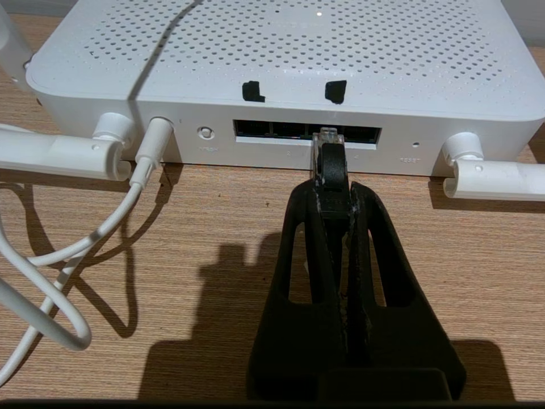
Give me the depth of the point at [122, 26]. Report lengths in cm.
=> 17.4cm
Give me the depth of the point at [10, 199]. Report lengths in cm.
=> 17.9cm
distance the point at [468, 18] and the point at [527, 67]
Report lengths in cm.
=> 4.0cm
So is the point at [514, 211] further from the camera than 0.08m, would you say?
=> yes
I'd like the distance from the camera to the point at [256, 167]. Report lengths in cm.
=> 18.1cm
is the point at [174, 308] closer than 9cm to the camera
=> no
